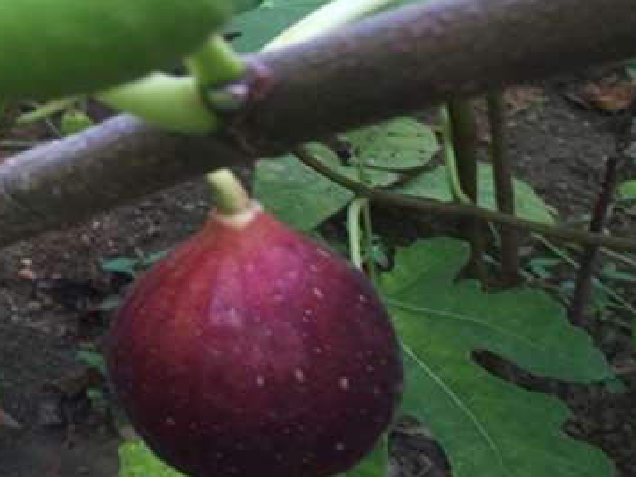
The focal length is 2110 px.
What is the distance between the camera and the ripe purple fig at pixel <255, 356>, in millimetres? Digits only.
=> 336
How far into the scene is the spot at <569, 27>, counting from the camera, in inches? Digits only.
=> 9.9
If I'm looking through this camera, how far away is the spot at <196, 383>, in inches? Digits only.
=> 13.3
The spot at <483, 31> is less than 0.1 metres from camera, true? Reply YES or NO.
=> NO
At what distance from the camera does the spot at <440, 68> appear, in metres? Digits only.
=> 0.262
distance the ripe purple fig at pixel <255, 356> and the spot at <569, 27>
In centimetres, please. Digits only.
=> 10.2
